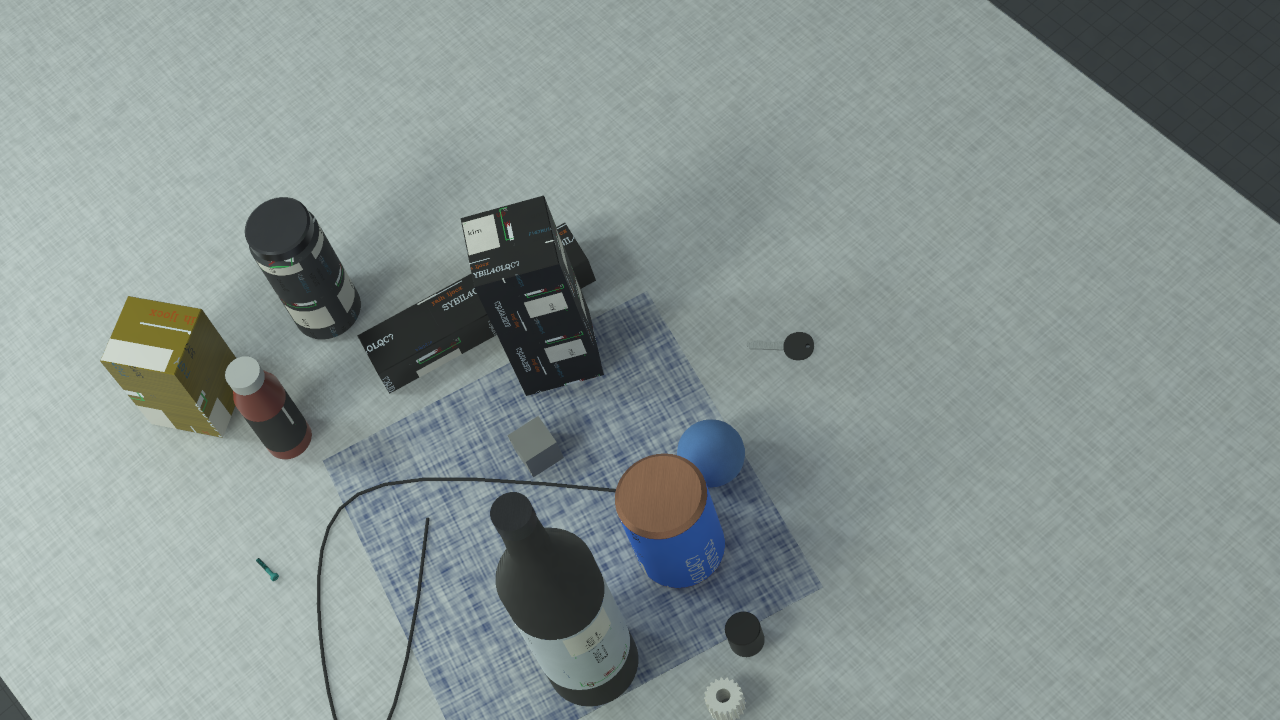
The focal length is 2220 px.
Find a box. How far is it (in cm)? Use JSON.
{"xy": [532, 295], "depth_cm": 179.7}
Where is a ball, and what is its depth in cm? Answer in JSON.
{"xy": [713, 450], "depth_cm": 182.0}
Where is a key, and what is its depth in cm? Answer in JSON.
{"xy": [789, 346], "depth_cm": 191.2}
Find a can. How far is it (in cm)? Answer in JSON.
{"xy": [670, 520], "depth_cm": 173.5}
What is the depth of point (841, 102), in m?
2.025
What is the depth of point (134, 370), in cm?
188.1
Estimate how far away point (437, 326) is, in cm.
194.1
